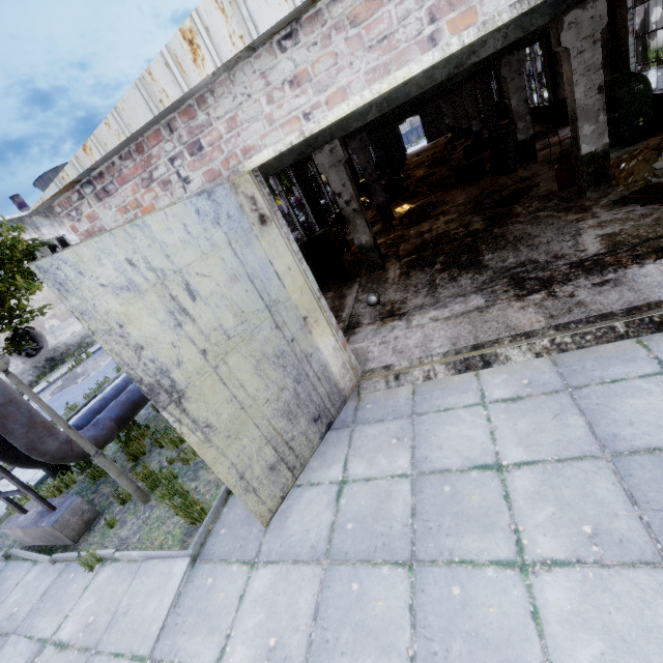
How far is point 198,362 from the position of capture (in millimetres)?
3760

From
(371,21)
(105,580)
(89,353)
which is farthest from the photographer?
(89,353)

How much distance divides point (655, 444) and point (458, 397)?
209 cm

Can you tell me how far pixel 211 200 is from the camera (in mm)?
4027

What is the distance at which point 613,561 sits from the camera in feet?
8.82

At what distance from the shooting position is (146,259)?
341 cm

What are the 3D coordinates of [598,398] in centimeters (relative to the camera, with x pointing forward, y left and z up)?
(391, -315, -79)

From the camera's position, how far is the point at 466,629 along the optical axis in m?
2.74

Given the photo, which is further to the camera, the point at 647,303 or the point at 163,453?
the point at 163,453

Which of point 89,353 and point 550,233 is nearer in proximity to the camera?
point 550,233

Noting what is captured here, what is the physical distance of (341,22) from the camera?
3543 mm

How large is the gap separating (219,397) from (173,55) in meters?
3.98

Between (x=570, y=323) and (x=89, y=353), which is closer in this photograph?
(x=570, y=323)

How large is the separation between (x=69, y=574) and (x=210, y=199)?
20.8ft

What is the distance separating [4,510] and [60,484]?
91.6 inches

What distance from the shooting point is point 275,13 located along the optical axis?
3.43 meters

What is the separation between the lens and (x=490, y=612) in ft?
9.05

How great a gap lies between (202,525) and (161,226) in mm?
4123

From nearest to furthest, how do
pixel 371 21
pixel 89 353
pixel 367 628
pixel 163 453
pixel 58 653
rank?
pixel 367 628 < pixel 371 21 < pixel 58 653 < pixel 163 453 < pixel 89 353

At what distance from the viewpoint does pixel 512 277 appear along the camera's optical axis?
22.4ft

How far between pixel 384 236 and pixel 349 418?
10237 mm

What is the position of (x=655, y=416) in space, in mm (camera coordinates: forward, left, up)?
(3467, -3386, -894)

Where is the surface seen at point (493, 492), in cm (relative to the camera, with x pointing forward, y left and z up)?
(354, -173, -172)
